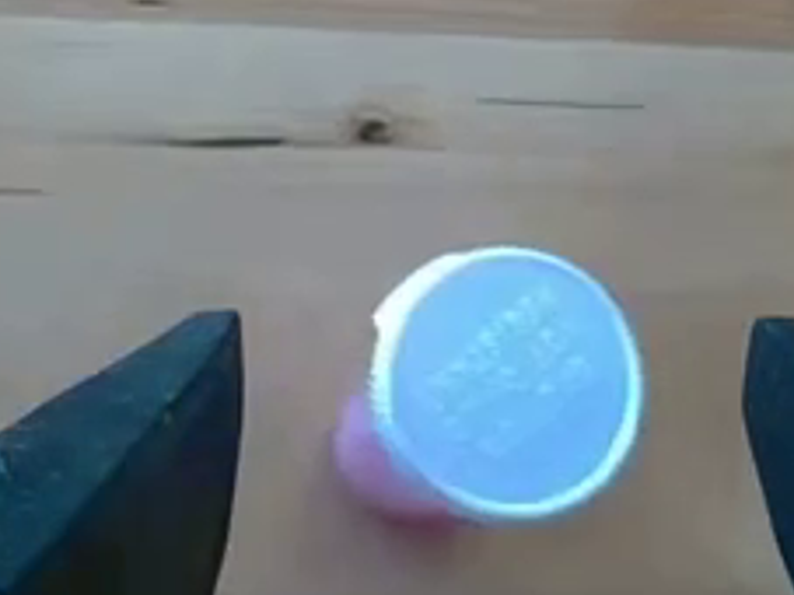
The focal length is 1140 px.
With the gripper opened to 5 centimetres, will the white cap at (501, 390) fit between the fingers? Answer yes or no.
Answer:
Yes.
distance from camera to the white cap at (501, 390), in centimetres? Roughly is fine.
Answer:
About 11 centimetres.
